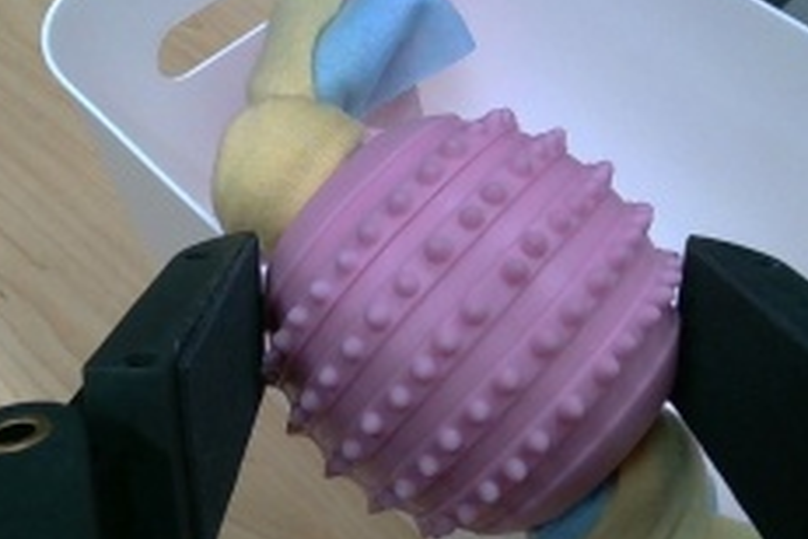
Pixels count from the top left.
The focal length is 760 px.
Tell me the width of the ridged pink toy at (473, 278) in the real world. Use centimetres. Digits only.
5.0

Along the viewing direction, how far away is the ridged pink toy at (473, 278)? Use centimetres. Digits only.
8.9

